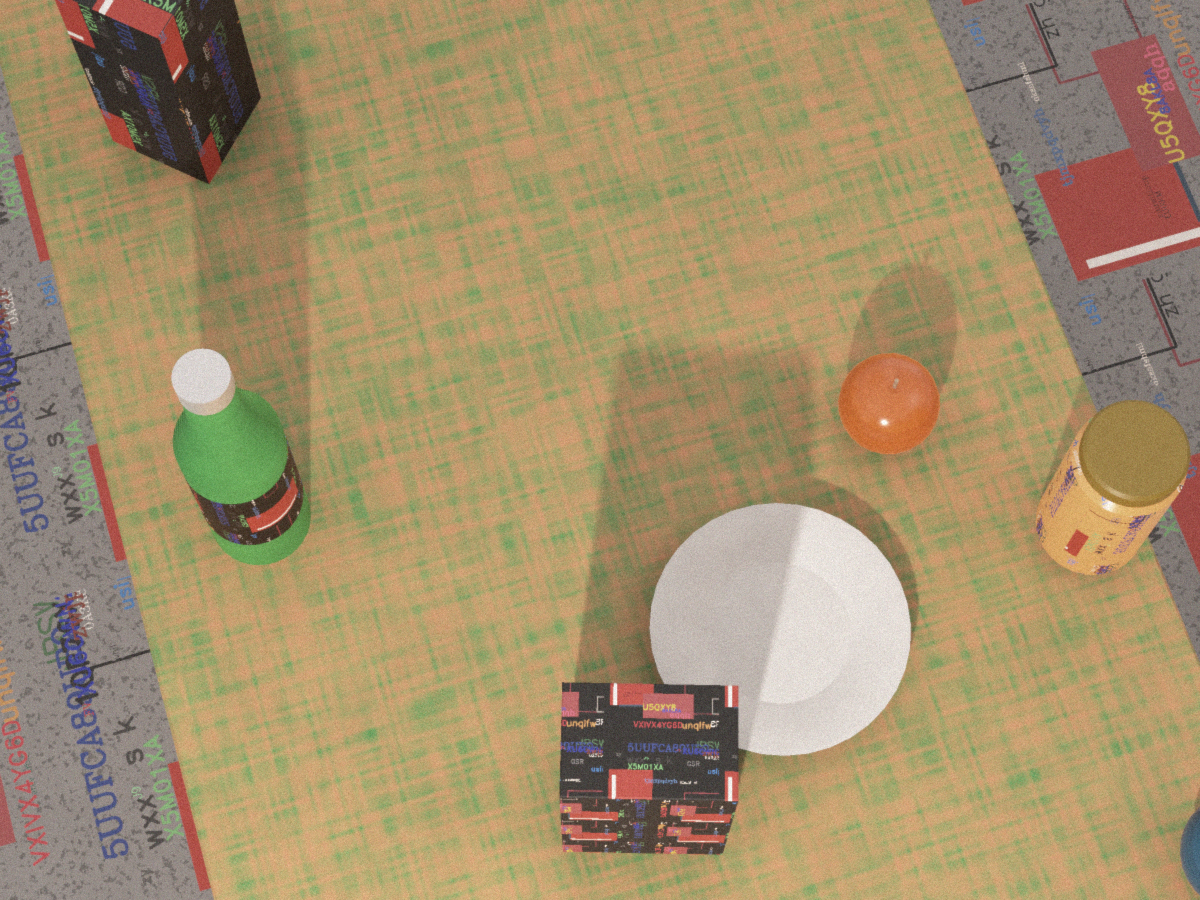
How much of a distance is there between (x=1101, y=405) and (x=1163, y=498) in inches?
39.71

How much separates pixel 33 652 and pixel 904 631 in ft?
3.533

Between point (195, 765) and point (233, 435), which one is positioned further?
point (195, 765)

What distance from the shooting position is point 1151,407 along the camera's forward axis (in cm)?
129.5

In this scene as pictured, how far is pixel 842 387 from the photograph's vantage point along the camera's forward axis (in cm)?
141.0

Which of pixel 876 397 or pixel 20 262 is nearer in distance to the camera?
pixel 876 397

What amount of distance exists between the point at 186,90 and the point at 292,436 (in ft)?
0.708

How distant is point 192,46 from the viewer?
4.491 ft

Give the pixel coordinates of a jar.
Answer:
(1113, 486)

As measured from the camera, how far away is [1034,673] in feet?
4.549

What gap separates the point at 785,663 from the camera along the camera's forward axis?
138.4 centimetres

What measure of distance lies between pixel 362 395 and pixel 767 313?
255 millimetres

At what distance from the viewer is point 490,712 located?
4.519 ft

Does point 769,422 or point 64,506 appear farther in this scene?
point 64,506

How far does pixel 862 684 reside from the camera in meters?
1.372

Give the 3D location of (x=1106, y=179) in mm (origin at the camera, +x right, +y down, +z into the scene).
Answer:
(506, -270, 2358)

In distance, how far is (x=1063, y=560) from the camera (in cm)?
139.4

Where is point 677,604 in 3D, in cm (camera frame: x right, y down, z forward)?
(4.6, 9.1, 138.7)

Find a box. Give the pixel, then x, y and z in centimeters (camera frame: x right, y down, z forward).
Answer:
[648, 767], at (2.5, 16.2, 120.8)
